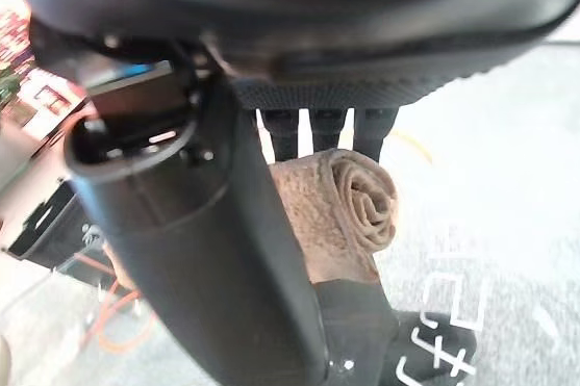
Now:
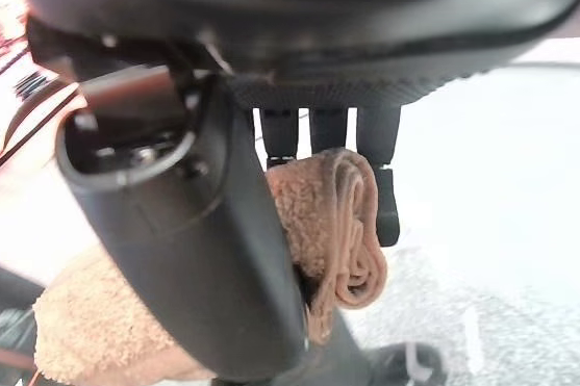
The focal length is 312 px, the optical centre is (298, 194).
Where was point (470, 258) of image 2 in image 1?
[504, 239]
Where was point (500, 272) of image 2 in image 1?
[529, 255]
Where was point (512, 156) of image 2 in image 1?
[575, 147]
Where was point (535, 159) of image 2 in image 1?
out of view
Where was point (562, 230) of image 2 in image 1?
out of view
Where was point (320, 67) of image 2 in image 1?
on the gripper
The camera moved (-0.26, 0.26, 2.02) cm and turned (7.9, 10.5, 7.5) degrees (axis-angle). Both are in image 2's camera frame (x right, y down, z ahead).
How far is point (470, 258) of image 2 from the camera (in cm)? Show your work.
Match in image 1: (504, 239)
Lens distortion: small
With the camera's turn undone = (504, 239) rotated by (-7.9, -10.5, -7.5) degrees = (440, 255)
Parallax in x = 440 − 470 = -30 px
Pixels from centre = 440 − 298 = 142 px
Depth = (focal length × move right − pixels from centre × move ahead) ÷ parallax = (312 × (-0.26) − 142 × 2.02) ÷ (-30) = (-81.12 − 286.84) ÷ (-30) = -367.96 ÷ (-30) = 12.3 cm
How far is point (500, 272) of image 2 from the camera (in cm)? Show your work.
Match in image 1: (529, 255)
Lens distortion: small
With the camera's turn undone = (529, 255) rotated by (-7.9, -10.5, -7.5) degrees = (463, 267)
Parallax in x = 463 − 500 = -37 px
Pixels from centre = 463 − 298 = 165 px
Depth = (focal length × move right − pixels from centre × move ahead) ÷ parallax = (312 × (-0.26) − 165 × 2.02) ÷ (-37) = (-81.12 − 333.3) ÷ (-37) = -414.42 ÷ (-37) = 11.2 cm
